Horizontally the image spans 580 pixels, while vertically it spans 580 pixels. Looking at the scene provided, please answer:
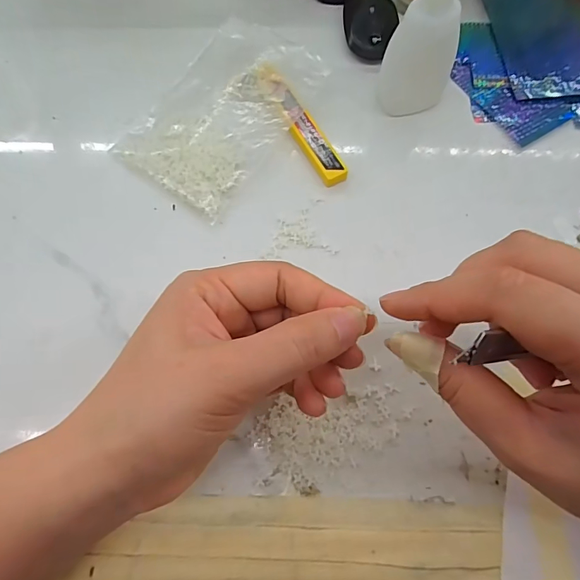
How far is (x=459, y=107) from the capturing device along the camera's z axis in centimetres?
28.3

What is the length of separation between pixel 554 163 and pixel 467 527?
0.720 feet

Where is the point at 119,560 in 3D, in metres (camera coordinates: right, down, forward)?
(-0.077, 0.122, 0.189)

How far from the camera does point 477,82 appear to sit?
0.947 ft

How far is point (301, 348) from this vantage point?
5.74 inches

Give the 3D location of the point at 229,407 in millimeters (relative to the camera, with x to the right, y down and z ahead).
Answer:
(-20, 39, 140)

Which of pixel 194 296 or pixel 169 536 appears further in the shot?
pixel 169 536

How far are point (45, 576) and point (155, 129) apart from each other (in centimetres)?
24.5

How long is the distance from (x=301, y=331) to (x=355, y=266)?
106 mm

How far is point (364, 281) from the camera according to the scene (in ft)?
0.789

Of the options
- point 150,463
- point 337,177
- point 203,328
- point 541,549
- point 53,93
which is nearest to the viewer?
point 150,463

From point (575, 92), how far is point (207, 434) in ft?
1.024

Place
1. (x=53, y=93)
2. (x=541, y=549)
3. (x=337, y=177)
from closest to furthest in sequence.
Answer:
(x=541, y=549), (x=337, y=177), (x=53, y=93)

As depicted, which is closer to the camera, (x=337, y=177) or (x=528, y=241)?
(x=528, y=241)

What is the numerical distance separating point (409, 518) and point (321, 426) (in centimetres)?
5.7

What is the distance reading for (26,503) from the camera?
0.143 m

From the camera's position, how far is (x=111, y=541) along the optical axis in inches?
7.58

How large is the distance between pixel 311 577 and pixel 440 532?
0.205 ft

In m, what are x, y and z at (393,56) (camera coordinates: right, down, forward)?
(0.063, -0.142, 0.255)

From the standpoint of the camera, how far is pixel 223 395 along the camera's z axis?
13.9 centimetres

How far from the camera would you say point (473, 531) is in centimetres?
19.5

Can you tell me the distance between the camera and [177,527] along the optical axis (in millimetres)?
197
